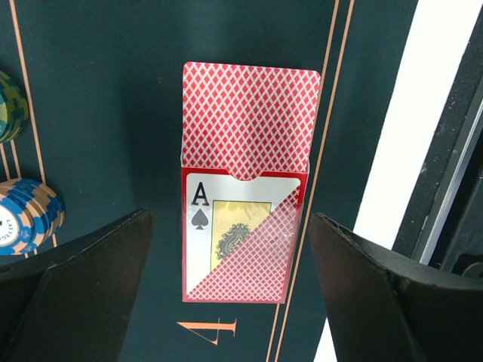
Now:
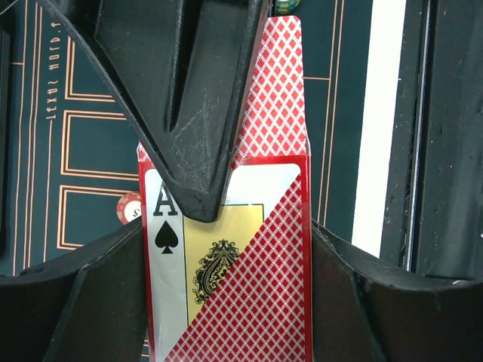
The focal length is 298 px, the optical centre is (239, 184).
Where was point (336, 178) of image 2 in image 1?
[350, 91]
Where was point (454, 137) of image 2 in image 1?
out of view
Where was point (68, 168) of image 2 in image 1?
out of view
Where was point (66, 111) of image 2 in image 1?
out of view
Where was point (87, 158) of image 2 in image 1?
out of view
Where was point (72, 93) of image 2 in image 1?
out of view
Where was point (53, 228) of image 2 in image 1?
out of view
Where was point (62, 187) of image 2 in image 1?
out of view
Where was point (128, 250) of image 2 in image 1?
on the gripper
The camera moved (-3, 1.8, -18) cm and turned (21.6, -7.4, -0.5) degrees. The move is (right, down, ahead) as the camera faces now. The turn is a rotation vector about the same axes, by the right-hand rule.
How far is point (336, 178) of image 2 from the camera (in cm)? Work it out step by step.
Same point in image 1: (350, 91)
Lens distortion: small
With the camera's turn undone = (350, 91) rotated by (-21.6, 7.4, 0.5) degrees = (391, 206)
Disparity in x = 391 - 336 = 55 px
Pixels from centre = 391 - 239 = 152 px
Depth = (focal length · move right - pixels from centre · move ahead) / disparity = (298 · (-3) - 152 · (-18)) / 55 = (-894 - (-2736)) / 55 = 1842 / 55 = 33.5 cm
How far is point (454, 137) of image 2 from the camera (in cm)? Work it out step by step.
Same point in image 1: out of view, so can't triangulate
Estimated depth ≈ 32.8 cm
